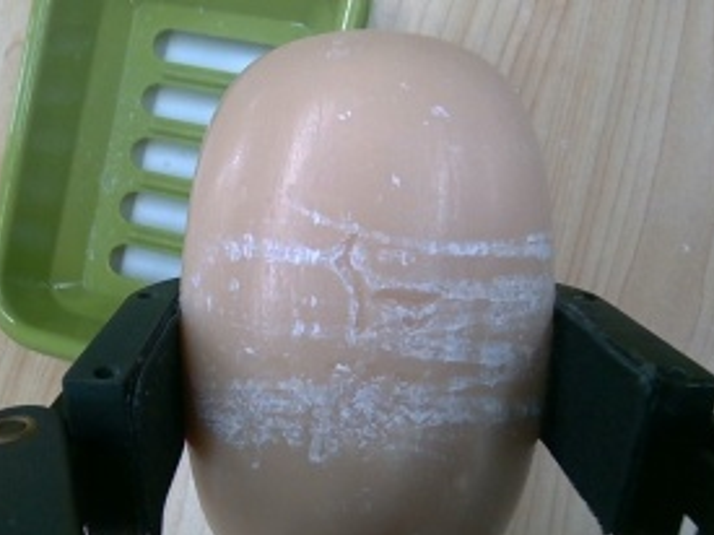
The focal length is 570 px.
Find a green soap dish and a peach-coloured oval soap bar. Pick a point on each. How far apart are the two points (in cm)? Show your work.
Green soap dish: at (133, 61), depth ≈ 17.5 cm
Peach-coloured oval soap bar: at (367, 279), depth ≈ 6.9 cm
Gap across the image ≈ 9.6 cm
Depth gap = 17.5 - 6.9 = 10.6 cm
Total distance = sqrt(gap across the image^2 + depth gap^2) = sqrt(9.6^2 + 10.6^2) = 14.3 cm
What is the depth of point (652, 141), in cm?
16.4
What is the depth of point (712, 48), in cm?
16.0
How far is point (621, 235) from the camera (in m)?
0.17
